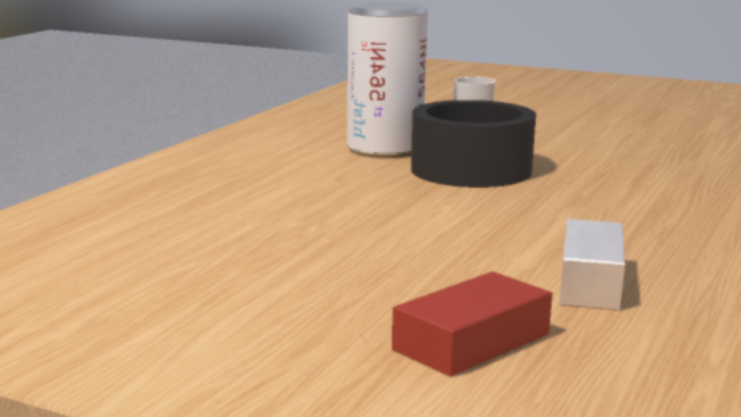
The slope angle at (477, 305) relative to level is 0 deg.
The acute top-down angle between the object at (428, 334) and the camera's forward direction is 46 deg.
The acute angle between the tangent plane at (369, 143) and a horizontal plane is 90 deg.
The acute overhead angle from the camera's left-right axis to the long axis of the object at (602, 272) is 79 deg.
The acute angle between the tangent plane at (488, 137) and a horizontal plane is 90 deg.
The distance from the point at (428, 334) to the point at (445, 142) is 322 millimeters.
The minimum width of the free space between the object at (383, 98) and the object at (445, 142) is 14 millimeters.
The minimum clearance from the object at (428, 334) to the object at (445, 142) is 244 millimeters.
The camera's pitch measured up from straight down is 73 deg.
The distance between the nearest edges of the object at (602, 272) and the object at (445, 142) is 165 millimeters.
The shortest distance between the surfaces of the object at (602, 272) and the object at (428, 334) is 37 millimeters.
